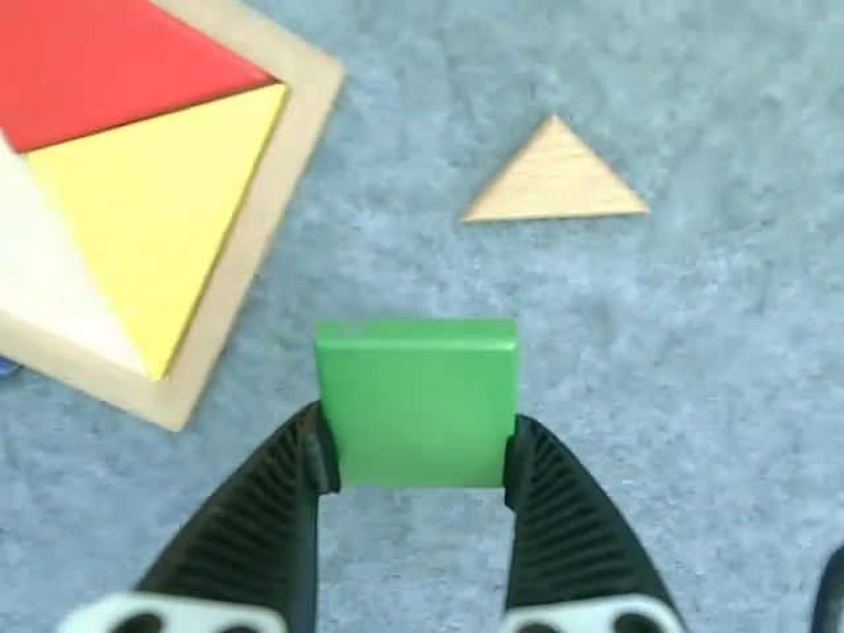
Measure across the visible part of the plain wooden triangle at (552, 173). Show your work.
Physical span ~ 2.4 cm
Opposite edges: (550, 118), (555, 218)
Span in the image = sqrt((555 - 550)**2 + (218 - 118)**2) = 100 px
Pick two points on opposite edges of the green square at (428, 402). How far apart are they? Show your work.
Physical span ~ 3.7 cm
Opposite edges: (322, 402), (516, 402)
Span in the image = 516 - 322 = 194 px
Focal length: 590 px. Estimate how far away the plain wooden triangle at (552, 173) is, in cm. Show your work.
Depth = focal length * physical span / span in the image = 590 * 2.4 / 100 = 14.2 cm
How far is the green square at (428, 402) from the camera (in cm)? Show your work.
Depth = focal length * physical span / span in the image = 590 * 3.7 / 194 = 11.3 cm
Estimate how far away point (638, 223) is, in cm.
15.7
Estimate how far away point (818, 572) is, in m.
0.208
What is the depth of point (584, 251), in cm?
16.1
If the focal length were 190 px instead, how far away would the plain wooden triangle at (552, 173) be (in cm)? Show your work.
Depth = focal length * physical span / span in the image = 190 * 2.4 / 100 = 4.6 cm
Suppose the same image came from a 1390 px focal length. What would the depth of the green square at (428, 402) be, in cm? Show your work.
Depth = focal length * physical span / span in the image = 1390 * 3.7 / 194 = 26.5 cm
